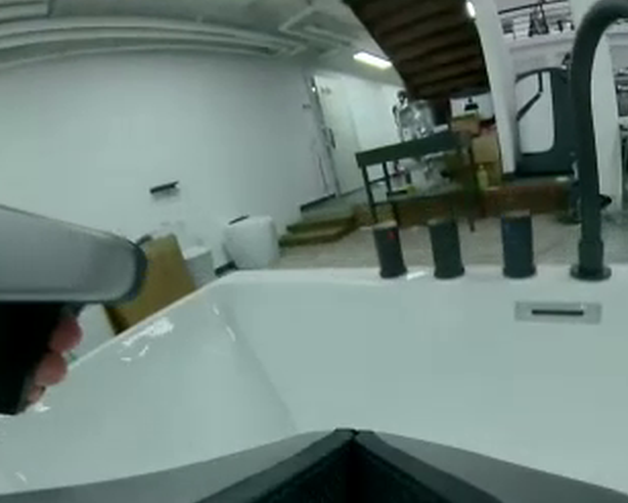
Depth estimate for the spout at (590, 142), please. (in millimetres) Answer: 241 millimetres
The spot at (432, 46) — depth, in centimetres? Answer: 339.9 centimetres
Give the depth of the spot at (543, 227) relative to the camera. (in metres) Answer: 1.990 metres
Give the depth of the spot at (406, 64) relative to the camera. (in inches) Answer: 151.8 inches
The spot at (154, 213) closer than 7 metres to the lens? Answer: yes
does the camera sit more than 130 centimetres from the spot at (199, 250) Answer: yes
